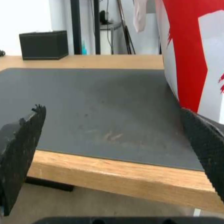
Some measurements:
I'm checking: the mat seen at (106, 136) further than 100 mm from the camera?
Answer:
Yes
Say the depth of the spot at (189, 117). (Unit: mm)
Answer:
The spot at (189, 117) sits about 116 mm away.
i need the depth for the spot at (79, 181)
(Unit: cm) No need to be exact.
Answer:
The camera is 23 cm from the spot at (79, 181).
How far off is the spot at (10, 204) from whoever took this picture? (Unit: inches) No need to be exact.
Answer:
Roughly 3 in from the viewpoint.
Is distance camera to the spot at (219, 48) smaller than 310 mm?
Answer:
Yes
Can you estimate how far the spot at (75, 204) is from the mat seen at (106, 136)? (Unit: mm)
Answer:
Looks like 1009 mm.
